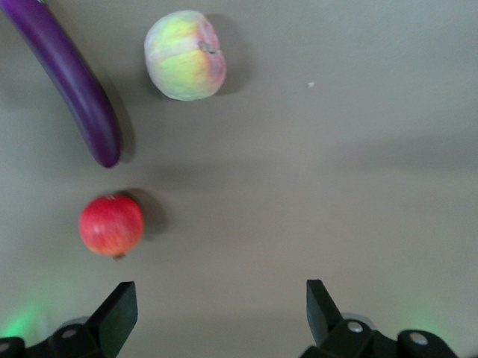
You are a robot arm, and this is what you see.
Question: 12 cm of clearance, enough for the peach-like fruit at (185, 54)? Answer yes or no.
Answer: Yes.

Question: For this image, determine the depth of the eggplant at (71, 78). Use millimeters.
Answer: 288 mm.

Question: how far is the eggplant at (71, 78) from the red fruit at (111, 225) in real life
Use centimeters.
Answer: 16.6 cm.

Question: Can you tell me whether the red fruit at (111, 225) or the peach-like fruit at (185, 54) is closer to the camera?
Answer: The peach-like fruit.

